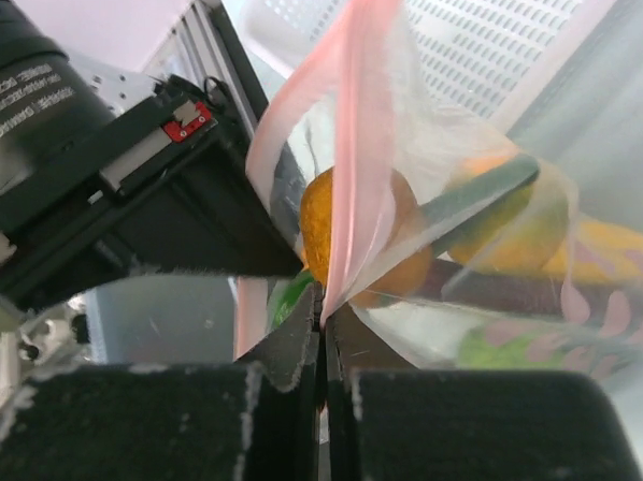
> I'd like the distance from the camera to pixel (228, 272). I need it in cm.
19.7
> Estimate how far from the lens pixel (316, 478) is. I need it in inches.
3.1
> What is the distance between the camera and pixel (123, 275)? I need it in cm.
16.4
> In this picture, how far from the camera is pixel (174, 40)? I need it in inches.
30.4
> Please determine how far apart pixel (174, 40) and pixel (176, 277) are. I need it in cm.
44.2
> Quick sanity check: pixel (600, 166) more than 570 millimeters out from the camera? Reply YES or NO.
NO
